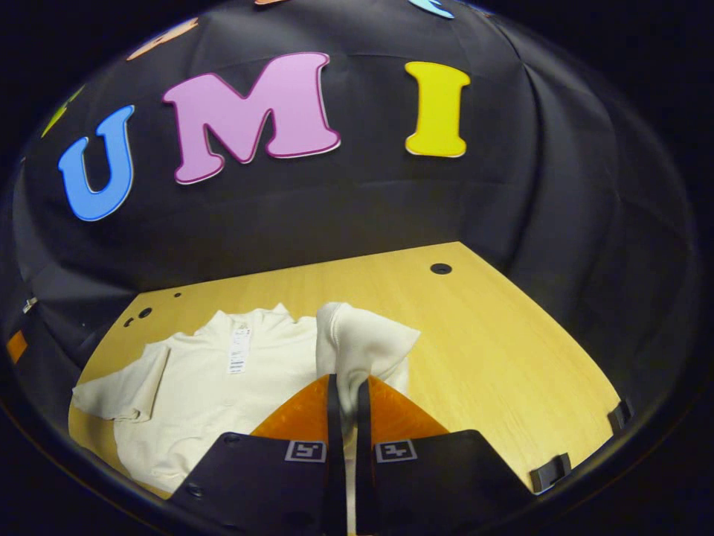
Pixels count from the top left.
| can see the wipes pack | no |
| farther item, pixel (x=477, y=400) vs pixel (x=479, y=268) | pixel (x=479, y=268) |
